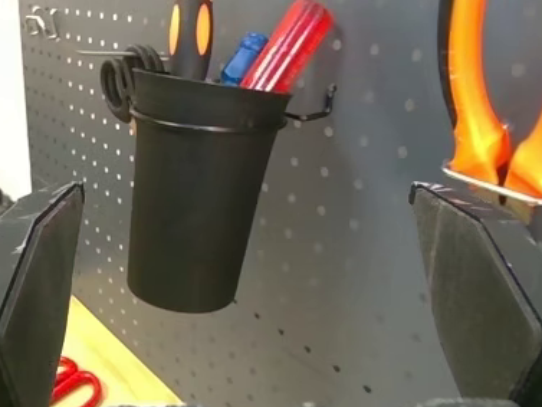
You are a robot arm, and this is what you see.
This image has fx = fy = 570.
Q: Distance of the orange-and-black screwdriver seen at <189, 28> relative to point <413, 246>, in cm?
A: 16.9 centimeters
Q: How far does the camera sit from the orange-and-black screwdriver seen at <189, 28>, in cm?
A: 31.2 centimeters
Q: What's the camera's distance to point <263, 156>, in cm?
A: 28.9 centimeters
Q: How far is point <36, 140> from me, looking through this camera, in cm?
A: 64.8 centimeters
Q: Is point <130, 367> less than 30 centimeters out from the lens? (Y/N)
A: N
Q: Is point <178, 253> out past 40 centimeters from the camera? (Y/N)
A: N
